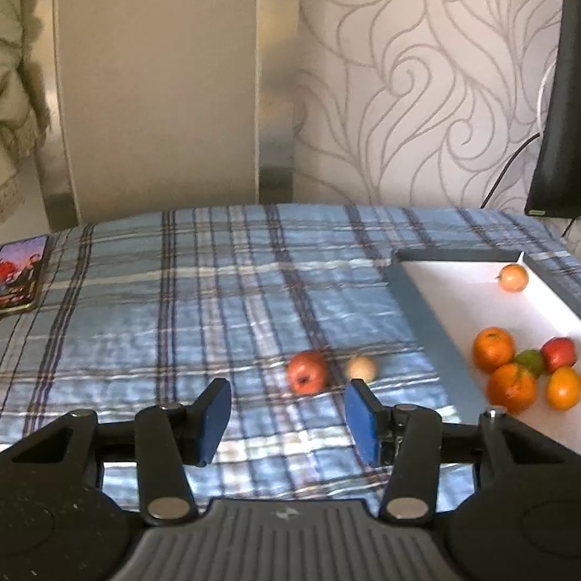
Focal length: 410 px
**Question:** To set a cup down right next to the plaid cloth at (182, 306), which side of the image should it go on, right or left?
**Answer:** left

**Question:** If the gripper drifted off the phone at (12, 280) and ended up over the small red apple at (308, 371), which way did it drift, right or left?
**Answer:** right

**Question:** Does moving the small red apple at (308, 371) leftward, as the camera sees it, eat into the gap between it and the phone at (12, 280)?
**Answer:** yes

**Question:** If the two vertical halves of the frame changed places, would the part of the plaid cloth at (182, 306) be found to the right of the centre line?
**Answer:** yes

